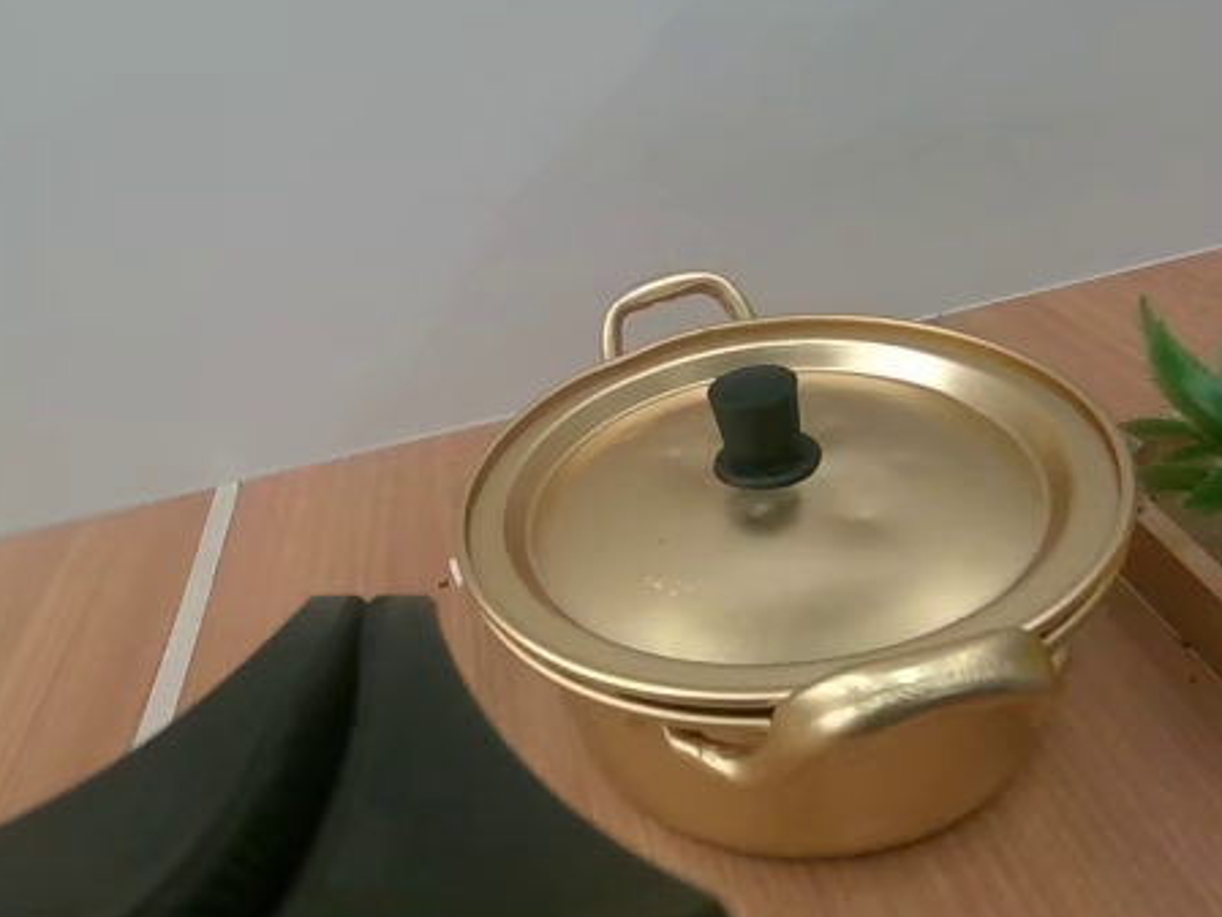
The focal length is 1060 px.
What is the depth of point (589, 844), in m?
0.064
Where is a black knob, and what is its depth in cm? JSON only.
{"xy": [755, 404], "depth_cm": 26.6}
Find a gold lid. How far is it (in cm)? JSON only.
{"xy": [967, 499], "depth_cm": 25.2}
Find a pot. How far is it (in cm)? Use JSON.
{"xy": [798, 553], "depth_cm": 24.7}
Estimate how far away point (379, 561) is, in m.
0.420
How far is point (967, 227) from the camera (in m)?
0.467
